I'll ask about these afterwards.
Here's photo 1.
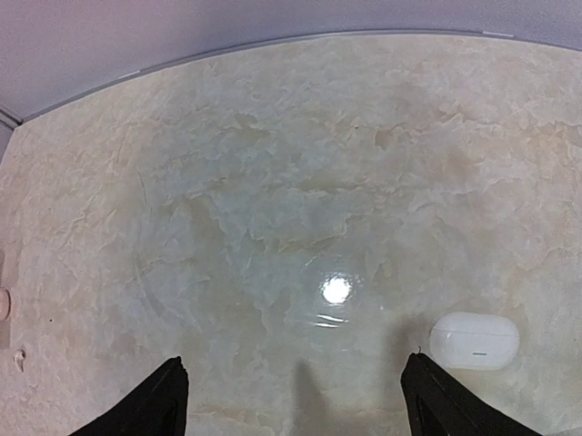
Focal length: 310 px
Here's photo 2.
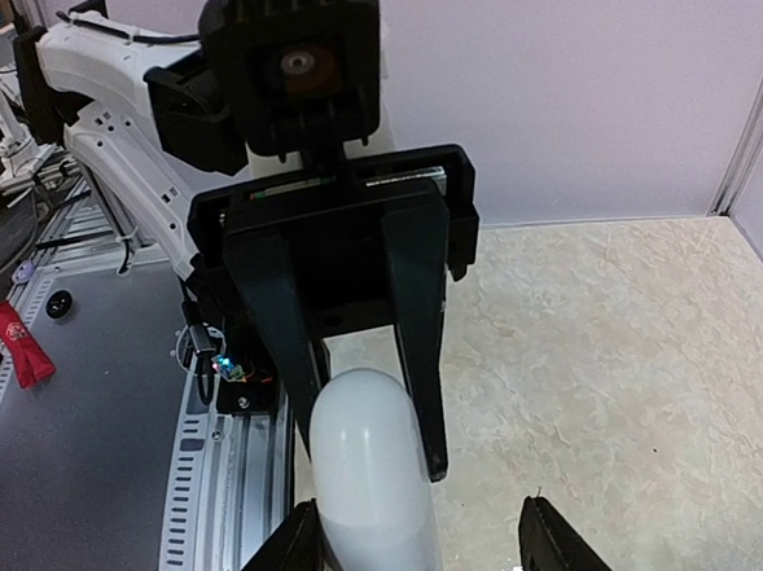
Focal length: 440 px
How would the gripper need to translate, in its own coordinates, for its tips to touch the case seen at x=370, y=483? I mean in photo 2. 1.1 cm to the left, 1.5 cm up and 0.0 cm back.
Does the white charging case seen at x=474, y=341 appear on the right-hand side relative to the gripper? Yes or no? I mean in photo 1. Yes.
